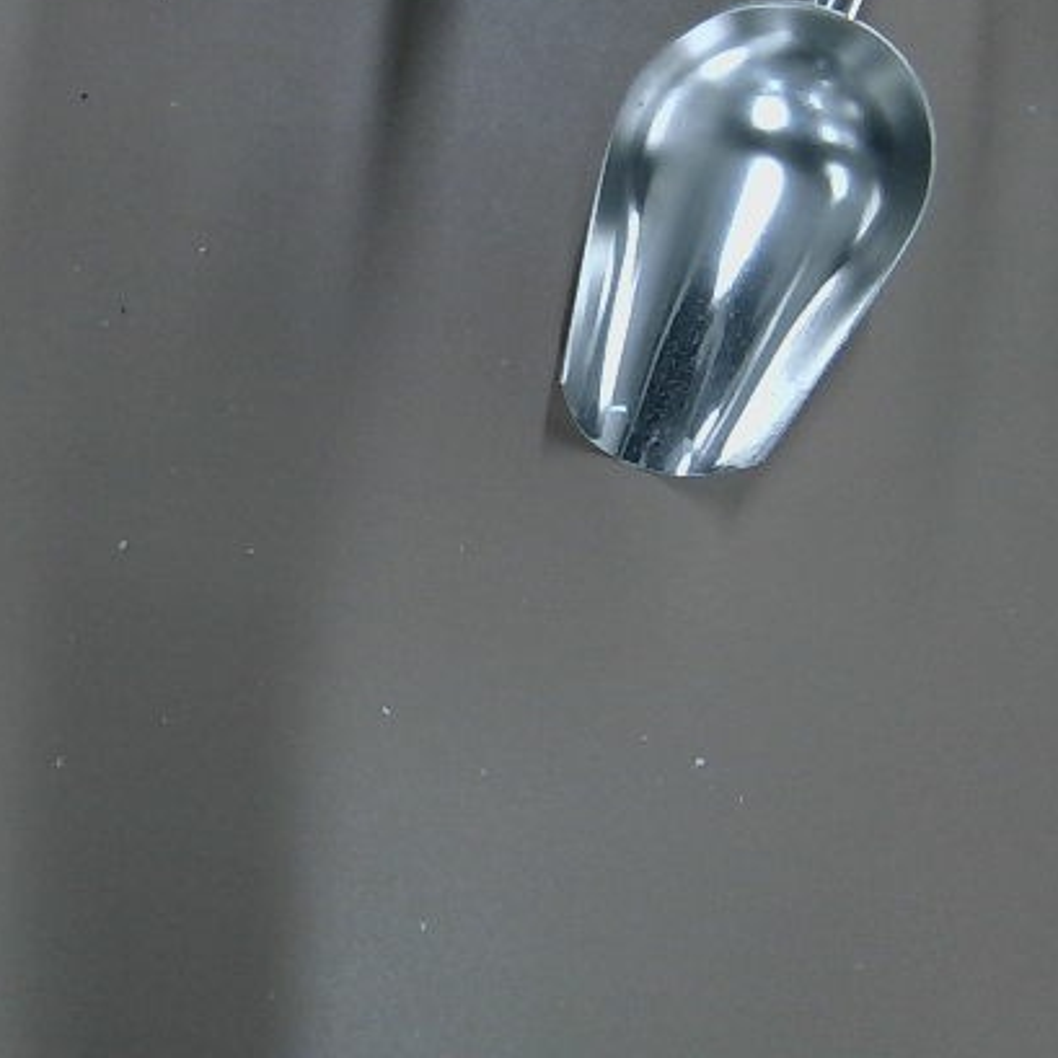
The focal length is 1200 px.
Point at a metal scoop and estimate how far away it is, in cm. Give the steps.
Location: (766, 164)
Edges: (624, 101), (931, 178)
Apparent size = sqrt((931 - 624)**2 + (178 - 101)**2) = 317 px
Real size ~ 9.9 cm
Depth = focal length * real size / apparent size = 1200 * 9.9 / 317 = 37.5 cm
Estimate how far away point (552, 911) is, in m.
0.388
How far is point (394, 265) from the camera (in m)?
0.408
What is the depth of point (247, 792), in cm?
39.4
